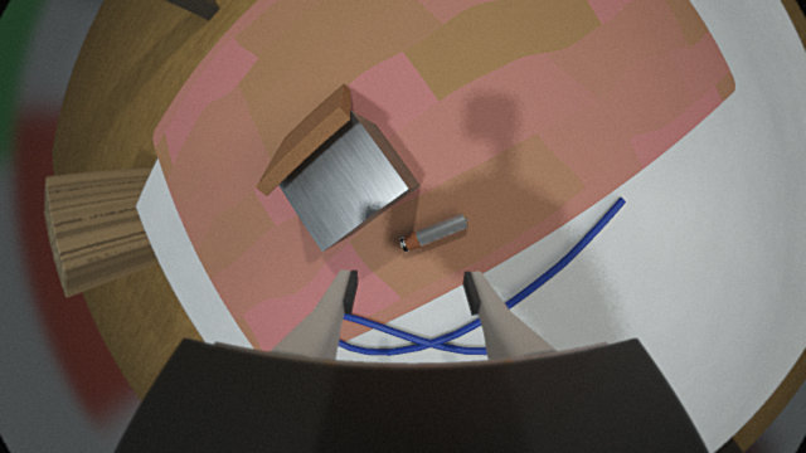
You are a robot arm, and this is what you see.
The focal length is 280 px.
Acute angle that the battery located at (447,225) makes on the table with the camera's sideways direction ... 24°
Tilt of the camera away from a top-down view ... 15°
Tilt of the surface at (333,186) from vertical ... 90°
